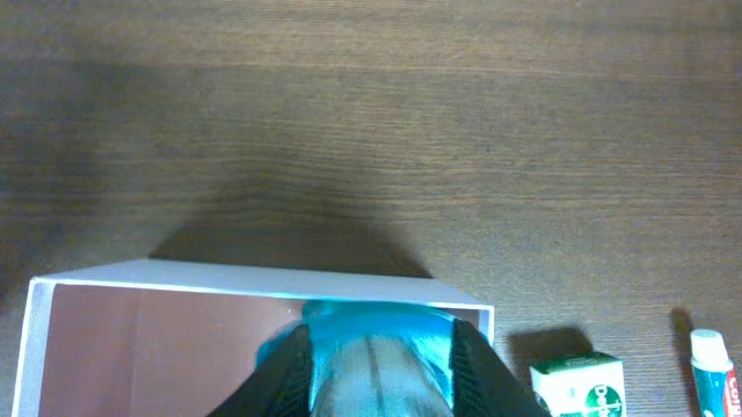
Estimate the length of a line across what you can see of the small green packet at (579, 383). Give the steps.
Real size ≈ 5.8 cm
Edge pixels: (531, 383), (623, 383)
Size in the image = 623 - 531 = 92 px
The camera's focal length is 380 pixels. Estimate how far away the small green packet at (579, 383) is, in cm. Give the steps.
Depth = focal length · real size / size in the image = 380 · 5.8 / 92 = 24.0 cm
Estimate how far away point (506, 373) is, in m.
0.07
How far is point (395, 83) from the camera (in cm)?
26.4
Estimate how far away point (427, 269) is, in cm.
26.0
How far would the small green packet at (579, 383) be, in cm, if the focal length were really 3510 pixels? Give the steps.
Depth = focal length · real size / size in the image = 3510 · 5.8 / 92 = 221.3 cm
